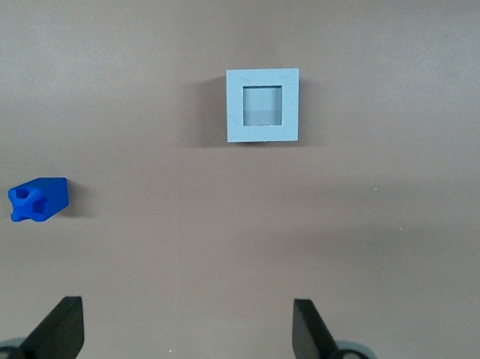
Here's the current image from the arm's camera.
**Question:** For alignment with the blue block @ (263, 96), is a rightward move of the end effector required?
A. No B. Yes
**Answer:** B

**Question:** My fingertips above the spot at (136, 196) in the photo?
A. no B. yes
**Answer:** A

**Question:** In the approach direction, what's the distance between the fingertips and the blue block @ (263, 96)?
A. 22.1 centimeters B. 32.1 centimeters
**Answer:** B

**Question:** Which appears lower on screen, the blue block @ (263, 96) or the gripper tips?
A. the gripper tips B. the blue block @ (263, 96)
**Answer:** A

